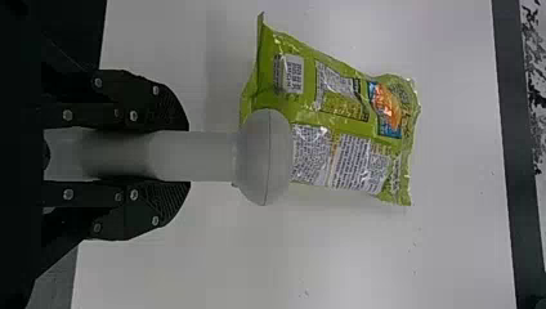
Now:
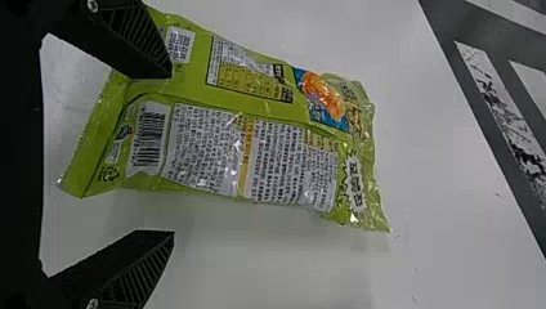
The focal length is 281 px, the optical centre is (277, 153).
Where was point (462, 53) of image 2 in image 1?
out of view
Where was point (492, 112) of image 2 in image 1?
[524, 48]
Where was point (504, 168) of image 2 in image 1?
[512, 109]
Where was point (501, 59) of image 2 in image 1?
out of view
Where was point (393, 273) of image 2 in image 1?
[405, 229]
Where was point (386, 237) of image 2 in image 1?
[406, 205]
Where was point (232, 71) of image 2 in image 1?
[330, 97]
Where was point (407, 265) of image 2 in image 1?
[415, 224]
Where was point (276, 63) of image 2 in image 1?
[355, 77]
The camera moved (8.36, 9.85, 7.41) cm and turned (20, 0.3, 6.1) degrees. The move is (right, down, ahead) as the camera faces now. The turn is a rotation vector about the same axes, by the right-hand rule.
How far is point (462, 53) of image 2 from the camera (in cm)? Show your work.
Same point in image 1: out of view, so can't triangulate
Depth by eye ≈ 234.5 cm
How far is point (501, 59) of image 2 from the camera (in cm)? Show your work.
Same point in image 1: out of view, so can't triangulate
Depth by eye ≈ 258.7 cm
